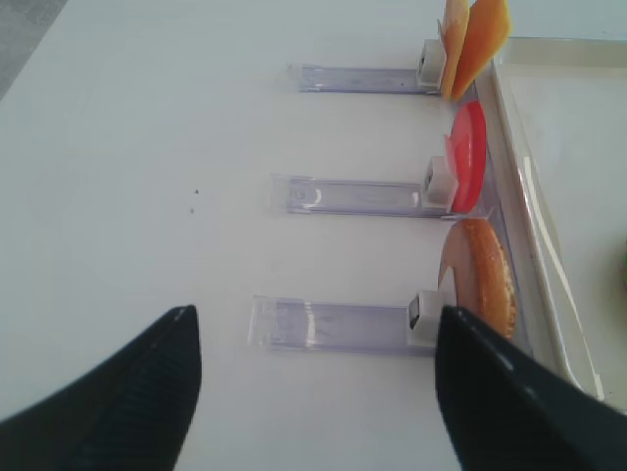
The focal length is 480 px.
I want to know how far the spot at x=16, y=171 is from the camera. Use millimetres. Roughly 459 millimetres
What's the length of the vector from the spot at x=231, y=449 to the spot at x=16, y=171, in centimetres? Roughly 33.6 centimetres
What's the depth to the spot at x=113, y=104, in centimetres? Roughly 51.0 centimetres
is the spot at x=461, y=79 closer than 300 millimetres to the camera No
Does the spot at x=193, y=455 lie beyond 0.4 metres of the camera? No
